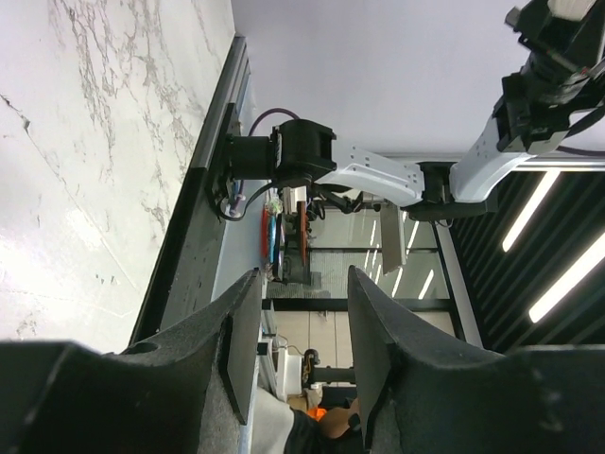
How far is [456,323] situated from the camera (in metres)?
4.220

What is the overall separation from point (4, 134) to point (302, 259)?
3.780m

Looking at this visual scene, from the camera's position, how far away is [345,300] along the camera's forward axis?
14.228 ft

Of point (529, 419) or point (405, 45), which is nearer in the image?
point (529, 419)

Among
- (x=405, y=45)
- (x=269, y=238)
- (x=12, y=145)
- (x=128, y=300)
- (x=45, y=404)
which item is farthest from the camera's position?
(x=269, y=238)

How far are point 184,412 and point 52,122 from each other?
0.193m

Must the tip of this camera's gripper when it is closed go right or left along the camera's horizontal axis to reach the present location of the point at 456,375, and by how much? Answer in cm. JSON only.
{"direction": "right", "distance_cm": 1.9}

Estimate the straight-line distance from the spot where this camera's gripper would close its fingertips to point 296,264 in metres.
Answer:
4.116

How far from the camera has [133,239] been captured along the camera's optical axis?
277 mm

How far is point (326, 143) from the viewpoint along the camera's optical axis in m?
0.510

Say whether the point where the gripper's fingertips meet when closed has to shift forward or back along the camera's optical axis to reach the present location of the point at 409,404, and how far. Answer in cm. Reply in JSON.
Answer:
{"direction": "back", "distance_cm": 9.3}

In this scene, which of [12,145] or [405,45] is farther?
[405,45]

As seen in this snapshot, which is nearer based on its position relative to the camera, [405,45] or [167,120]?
[167,120]

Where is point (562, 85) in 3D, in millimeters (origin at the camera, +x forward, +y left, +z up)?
(332, -231, 130)

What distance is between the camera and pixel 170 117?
34.6 cm

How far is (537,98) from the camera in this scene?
367 mm

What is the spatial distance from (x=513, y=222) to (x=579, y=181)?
0.969m

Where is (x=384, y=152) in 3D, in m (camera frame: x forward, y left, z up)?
(0.942, -0.194, 0.193)

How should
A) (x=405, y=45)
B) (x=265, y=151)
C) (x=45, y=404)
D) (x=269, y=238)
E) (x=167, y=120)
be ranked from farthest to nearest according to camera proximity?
(x=269, y=238)
(x=405, y=45)
(x=265, y=151)
(x=167, y=120)
(x=45, y=404)

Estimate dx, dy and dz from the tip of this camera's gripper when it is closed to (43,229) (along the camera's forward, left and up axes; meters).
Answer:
(0.033, 0.130, 0.018)

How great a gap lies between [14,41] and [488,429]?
0.734 feet

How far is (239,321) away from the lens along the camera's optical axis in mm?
94

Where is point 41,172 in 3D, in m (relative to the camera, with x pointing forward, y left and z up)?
(0.181, 0.132, 0.028)

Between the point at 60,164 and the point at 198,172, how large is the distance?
0.250 m

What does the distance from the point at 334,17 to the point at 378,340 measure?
72.5 centimetres

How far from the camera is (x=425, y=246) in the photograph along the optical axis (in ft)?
16.089

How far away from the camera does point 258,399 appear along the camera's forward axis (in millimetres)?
916
